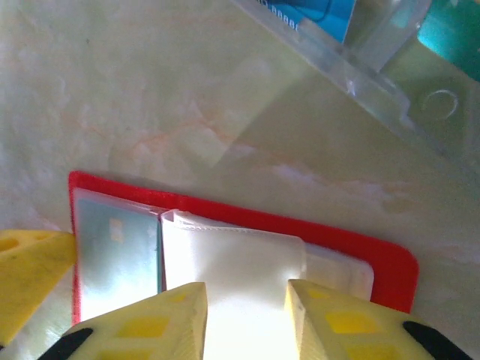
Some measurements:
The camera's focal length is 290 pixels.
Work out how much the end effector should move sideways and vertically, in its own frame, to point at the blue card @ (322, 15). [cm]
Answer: right 1.7 centimeters and up 7.9 centimeters
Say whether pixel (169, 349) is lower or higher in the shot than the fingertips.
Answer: lower
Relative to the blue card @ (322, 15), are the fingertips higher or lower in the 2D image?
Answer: lower
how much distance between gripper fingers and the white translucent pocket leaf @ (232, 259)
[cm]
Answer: 1.5 centimeters
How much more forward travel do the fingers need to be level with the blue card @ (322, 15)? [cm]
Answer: 0.6 centimeters
